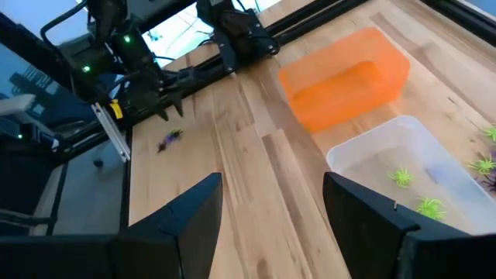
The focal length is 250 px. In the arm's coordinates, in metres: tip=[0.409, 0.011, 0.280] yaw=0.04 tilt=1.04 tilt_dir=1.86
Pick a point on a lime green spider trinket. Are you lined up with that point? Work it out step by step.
Lime green spider trinket: pixel (483, 166)
Spot straight below the gripper: (348, 273)
Gap right in the image ≈ 0.193 m
Gap up in the image ≈ 0.112 m
Image right, in the arm's axes = (cos(yaw), sin(yaw)) = (cos(0.04), sin(0.04)) = (0.999, 0.040)
Image up, in the arm's axes = (-sin(yaw), cos(yaw)) = (-0.040, 0.999)
Move = gap right * image right + gap up * image up = 0.193 * (0.999, 0.040) + 0.112 * (-0.040, 0.999) = (0.188, 0.120) m
Goal = tip + move = (0.409, 0.011) + (0.188, 0.120) = (0.597, 0.131) m
Distance to move = sqrt(0.188^2 + 0.120^2) = 0.223 m
Lined up (within 0.02 m)? 0.223 >= 0.02, so no
